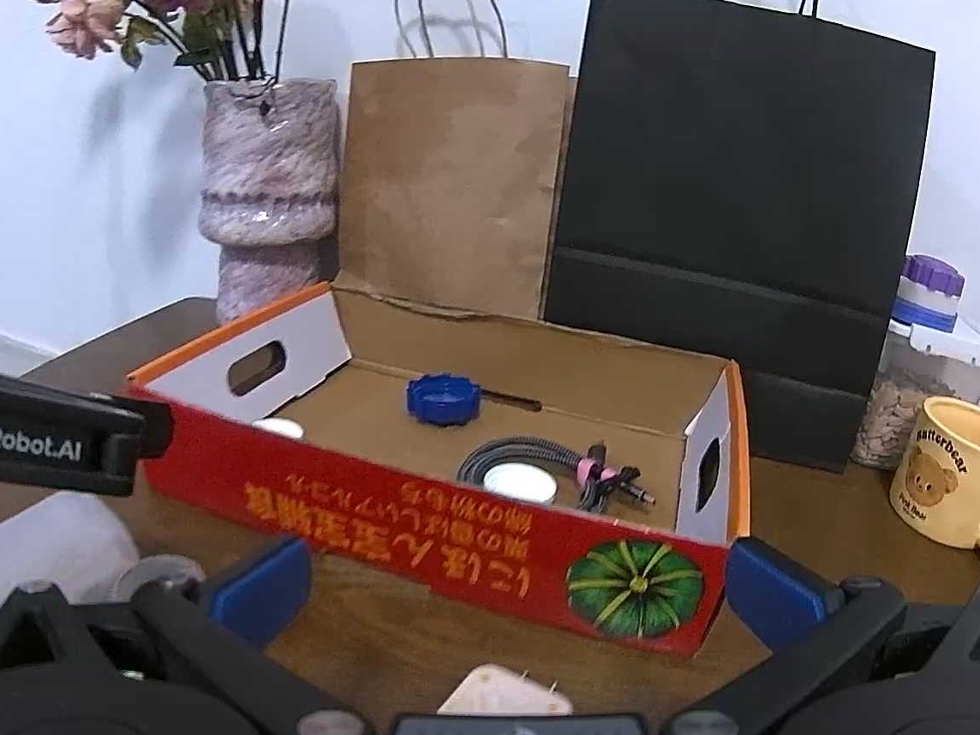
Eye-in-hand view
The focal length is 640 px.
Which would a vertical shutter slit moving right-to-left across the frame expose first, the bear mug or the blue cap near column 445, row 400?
the bear mug

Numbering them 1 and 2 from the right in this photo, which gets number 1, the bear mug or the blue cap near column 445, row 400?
the bear mug

